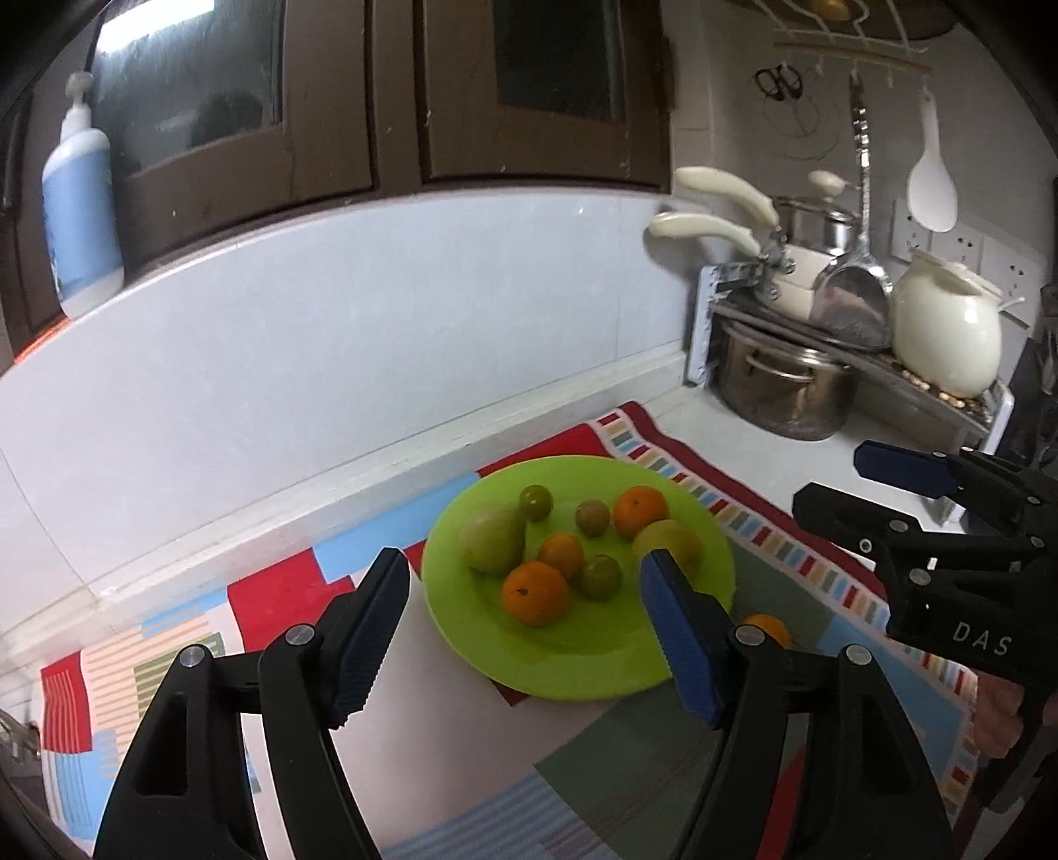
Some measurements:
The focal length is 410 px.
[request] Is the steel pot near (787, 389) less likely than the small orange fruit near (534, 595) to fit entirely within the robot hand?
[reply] Yes
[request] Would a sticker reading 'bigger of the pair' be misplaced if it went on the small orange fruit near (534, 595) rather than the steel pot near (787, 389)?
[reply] Yes
